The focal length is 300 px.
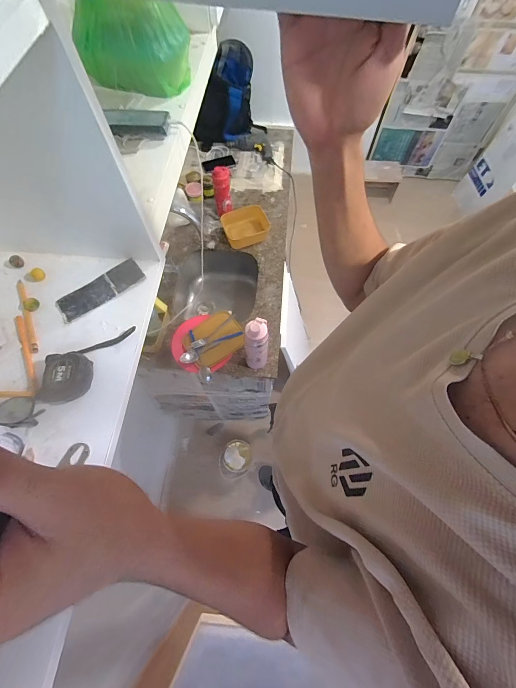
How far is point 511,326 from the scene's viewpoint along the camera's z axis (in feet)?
0.67

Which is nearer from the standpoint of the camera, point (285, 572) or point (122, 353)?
point (285, 572)

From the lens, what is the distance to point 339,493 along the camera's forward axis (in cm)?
28.6

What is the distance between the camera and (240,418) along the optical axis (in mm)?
1970

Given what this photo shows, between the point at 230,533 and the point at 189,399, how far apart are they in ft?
4.64

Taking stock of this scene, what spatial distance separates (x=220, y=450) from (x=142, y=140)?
179.7cm

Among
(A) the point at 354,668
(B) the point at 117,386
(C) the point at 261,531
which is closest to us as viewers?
(A) the point at 354,668

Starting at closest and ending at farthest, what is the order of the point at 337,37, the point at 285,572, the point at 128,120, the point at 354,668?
1. the point at 354,668
2. the point at 337,37
3. the point at 285,572
4. the point at 128,120

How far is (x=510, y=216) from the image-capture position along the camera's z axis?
25.5 cm

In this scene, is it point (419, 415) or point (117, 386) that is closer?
point (419, 415)

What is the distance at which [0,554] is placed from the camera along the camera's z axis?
118 mm

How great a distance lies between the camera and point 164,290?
1285 mm

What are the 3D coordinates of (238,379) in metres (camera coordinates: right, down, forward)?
(-0.084, 0.151, 1.288)

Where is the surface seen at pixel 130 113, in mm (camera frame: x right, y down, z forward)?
(-269, -487, 637)

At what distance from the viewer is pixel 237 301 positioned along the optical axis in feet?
5.18

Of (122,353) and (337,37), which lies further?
(122,353)

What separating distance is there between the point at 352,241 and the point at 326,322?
1913 millimetres

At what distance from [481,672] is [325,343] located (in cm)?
36.8

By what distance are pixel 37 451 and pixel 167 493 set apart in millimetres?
1449

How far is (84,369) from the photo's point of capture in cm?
45.2

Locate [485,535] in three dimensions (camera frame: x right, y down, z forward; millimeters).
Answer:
(124, 104, 164)

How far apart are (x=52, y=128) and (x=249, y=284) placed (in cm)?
123.2

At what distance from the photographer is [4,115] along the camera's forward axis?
336 millimetres
